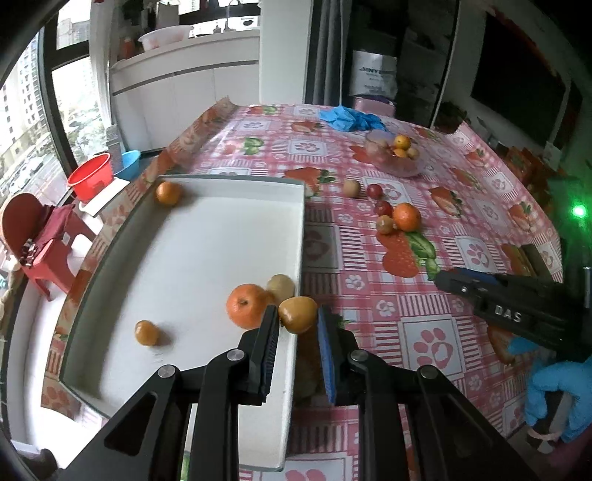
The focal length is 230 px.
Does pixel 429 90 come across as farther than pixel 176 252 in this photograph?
Yes

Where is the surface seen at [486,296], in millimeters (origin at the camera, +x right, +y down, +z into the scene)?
(125, 29, 112)

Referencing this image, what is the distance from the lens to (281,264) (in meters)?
0.234

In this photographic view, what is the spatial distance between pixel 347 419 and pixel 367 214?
24.5 cm

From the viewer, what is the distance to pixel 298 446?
13.0 centimetres

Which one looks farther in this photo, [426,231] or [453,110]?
[453,110]

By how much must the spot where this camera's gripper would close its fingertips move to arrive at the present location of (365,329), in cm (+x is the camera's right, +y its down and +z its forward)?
(6.2, 3.6, 6.6)

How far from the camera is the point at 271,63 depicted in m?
0.936

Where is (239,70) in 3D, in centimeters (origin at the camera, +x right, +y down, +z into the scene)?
(-35.4, -110.5, 102.1)

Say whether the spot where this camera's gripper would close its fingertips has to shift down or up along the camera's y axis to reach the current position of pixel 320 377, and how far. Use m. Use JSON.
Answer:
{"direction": "down", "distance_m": 0.068}

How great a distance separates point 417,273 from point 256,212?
209 mm

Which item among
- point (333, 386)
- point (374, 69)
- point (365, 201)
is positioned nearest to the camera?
point (333, 386)

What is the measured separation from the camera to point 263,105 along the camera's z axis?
579 mm

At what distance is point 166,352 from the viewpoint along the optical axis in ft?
0.532

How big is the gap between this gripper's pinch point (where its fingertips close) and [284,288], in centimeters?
6.2

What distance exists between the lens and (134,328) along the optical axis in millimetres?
170

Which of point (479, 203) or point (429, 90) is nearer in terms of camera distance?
point (479, 203)

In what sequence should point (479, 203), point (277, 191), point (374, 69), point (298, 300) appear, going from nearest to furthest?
point (298, 300) < point (277, 191) < point (479, 203) < point (374, 69)

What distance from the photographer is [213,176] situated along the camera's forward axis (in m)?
0.271

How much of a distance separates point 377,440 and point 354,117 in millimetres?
631

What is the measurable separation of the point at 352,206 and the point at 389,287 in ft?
0.422

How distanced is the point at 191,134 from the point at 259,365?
0.472m

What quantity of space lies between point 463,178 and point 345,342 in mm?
531

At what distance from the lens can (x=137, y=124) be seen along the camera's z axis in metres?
1.186

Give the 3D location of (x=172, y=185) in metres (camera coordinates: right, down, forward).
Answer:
(-0.170, -0.092, 0.266)

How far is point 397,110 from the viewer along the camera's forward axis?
1.458 meters

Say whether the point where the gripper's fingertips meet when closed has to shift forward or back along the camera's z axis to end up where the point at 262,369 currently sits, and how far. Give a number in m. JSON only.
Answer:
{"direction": "back", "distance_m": 0.056}
